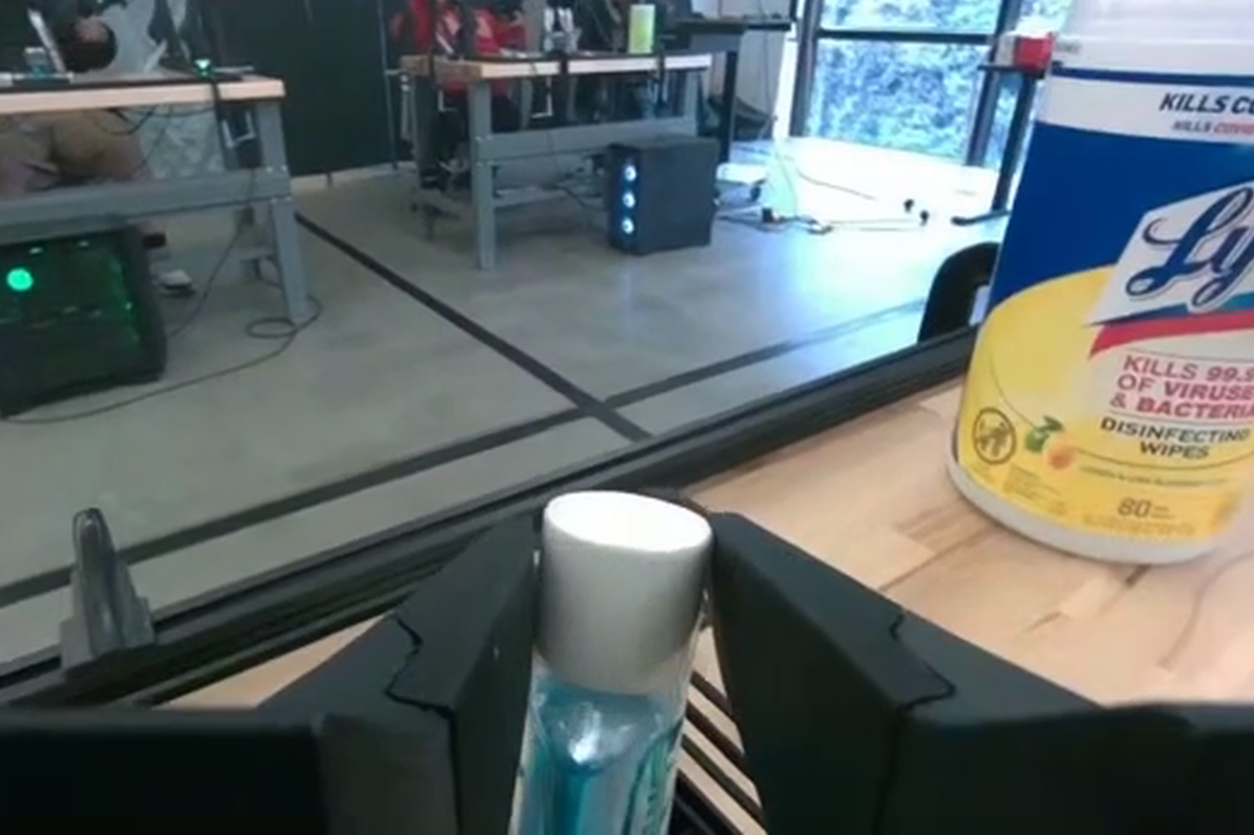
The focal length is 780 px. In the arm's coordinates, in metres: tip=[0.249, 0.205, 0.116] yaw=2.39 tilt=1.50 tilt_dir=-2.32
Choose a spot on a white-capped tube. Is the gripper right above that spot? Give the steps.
White-capped tube: at (622, 569)
Where the gripper would land: (628, 544)
Offset right in the image ≈ -0.002 m
Offset up in the image ≈ -0.014 m
Image right, in the arm's axes = (cos(yaw), sin(yaw)) = (cos(2.39), sin(2.39)) = (-0.731, 0.683)
Image up, in the arm's axes = (-sin(yaw), cos(yaw)) = (-0.683, -0.731)
Move = offset right × image right + offset up × image up = -0.002 × (-0.731, 0.683) + (-0.014) × (-0.683, -0.731) = (0.011, 0.009) m
New position = tip + move = (0.249, 0.205) + (0.011, 0.009) = (0.260, 0.214) m
Length of the move = √(0.011² + 0.009²) = 0.014 m
Lined up (within 0.02 m)? 0.014 < 0.02, so yes
